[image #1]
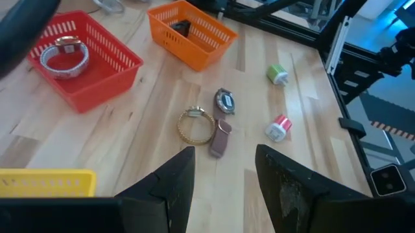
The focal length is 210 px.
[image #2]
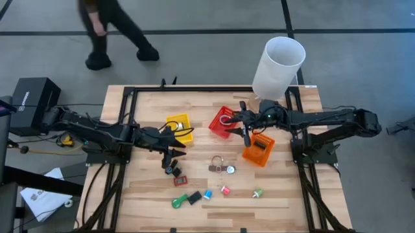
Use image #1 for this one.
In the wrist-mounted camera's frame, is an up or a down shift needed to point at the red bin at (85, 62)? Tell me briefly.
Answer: Go up.
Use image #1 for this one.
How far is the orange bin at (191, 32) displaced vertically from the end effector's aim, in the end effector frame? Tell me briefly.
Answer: It's 7.6 centimeters up.
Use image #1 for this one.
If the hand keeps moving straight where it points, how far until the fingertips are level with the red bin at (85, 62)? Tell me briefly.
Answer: 23.2 centimeters forward.
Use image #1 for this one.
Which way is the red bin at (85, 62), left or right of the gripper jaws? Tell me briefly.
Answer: Pretty sure it's left.
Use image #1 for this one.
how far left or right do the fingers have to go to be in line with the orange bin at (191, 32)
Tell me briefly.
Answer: Roughly 5.0 centimeters to the left.
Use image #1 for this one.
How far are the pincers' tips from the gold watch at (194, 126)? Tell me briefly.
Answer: I'd put it at 22.5 centimeters.
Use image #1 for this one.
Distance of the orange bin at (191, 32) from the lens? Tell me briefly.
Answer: 46.6 centimeters from the camera.
